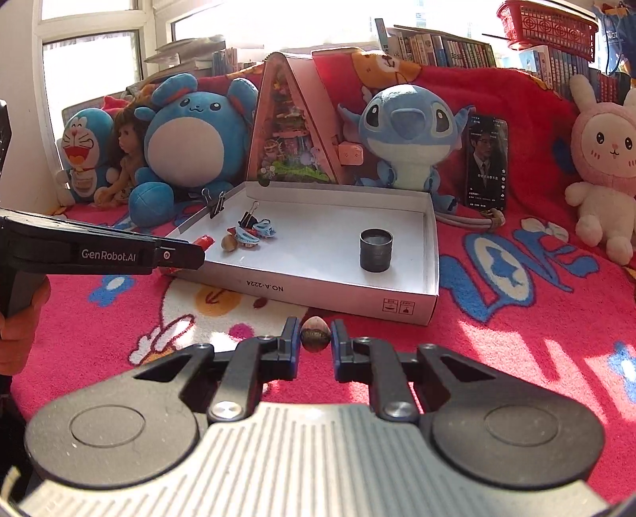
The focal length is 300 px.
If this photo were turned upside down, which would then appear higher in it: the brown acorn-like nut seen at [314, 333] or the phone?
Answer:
The brown acorn-like nut.
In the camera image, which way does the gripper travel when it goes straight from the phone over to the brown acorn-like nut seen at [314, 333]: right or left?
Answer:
Left.
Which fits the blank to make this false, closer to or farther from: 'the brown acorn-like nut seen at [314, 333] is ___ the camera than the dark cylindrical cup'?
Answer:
Farther from.
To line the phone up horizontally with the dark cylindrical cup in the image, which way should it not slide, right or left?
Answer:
Right.
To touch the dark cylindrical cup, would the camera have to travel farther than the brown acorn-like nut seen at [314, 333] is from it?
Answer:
Yes.
